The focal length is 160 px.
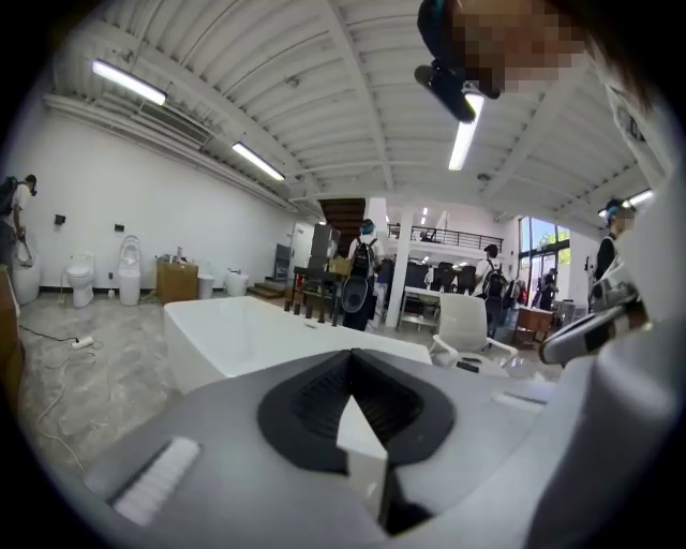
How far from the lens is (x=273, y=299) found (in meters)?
3.490

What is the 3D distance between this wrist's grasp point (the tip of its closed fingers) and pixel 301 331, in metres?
1.001

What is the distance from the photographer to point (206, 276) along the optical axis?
245.1 cm

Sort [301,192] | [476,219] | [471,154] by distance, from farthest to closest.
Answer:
1. [476,219]
2. [301,192]
3. [471,154]

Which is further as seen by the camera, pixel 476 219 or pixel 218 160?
pixel 476 219

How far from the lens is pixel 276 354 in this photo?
3.410 ft

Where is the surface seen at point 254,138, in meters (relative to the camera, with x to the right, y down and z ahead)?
(-1.365, -2.002, 1.789)

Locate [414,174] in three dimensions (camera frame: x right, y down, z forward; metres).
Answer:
(1.248, -1.818, 2.561)

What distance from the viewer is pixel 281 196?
13.508 feet

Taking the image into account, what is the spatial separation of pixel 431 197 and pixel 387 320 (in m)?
2.557

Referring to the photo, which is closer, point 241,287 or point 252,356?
point 252,356

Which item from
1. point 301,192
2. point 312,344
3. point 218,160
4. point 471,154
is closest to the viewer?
point 312,344

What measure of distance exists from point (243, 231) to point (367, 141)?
3.297 metres

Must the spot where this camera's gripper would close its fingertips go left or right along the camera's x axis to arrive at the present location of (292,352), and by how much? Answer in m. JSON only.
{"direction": "left", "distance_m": 0.381}

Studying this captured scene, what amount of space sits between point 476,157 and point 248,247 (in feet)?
16.065

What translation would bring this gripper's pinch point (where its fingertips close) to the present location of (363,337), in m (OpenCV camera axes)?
(0.098, 0.333, 0.814)

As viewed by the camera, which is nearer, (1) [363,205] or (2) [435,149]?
(2) [435,149]

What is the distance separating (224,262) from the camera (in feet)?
10.196

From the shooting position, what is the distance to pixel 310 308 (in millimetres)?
1088

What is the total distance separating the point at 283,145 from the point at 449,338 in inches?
135.33

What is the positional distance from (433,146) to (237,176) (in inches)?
141.39

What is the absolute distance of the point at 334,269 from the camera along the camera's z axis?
3.221m

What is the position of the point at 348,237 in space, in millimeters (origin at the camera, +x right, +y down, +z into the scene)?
(80, -1092, 4868)

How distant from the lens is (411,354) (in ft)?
2.489

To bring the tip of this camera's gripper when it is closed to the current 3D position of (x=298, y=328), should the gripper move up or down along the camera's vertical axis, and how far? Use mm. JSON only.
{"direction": "down", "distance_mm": 317}

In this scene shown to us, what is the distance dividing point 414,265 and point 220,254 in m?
4.123

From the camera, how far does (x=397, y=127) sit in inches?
62.97
